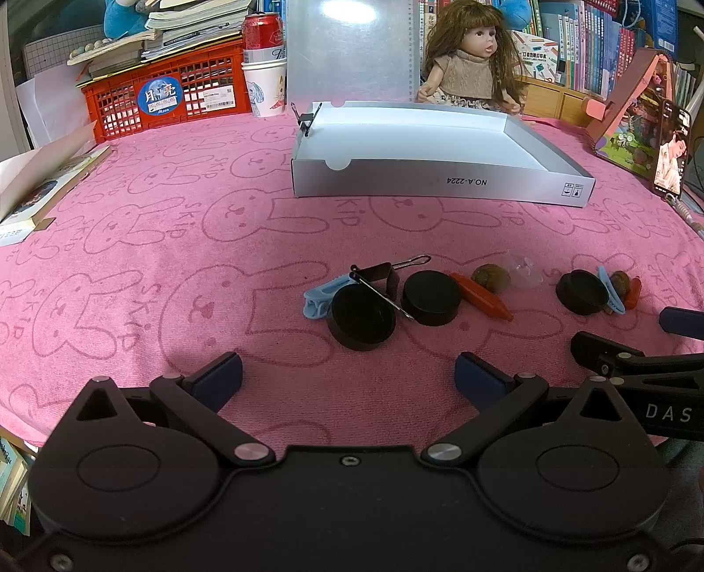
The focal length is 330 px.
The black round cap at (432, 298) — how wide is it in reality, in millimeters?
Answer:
32mm
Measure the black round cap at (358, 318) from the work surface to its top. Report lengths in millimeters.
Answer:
22mm
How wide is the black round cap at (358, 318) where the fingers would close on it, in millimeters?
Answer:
33mm
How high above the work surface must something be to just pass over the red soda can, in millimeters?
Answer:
171mm
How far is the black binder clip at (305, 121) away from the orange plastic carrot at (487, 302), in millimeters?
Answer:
284mm
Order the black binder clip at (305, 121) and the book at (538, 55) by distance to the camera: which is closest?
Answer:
the black binder clip
